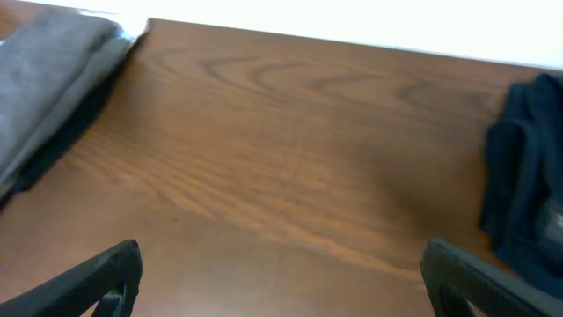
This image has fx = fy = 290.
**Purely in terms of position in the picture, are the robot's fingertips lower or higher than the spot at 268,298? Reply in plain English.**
The robot's fingertips are higher in the picture.

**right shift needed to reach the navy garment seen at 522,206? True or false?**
true

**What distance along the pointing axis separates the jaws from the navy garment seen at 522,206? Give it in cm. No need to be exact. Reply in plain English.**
Looking down the gripper's axis, the fingertips are behind the navy garment seen at 522,206 by 18cm.

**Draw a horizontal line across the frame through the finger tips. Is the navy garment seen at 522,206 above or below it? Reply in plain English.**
The navy garment seen at 522,206 appears above the finger tips in the frame.

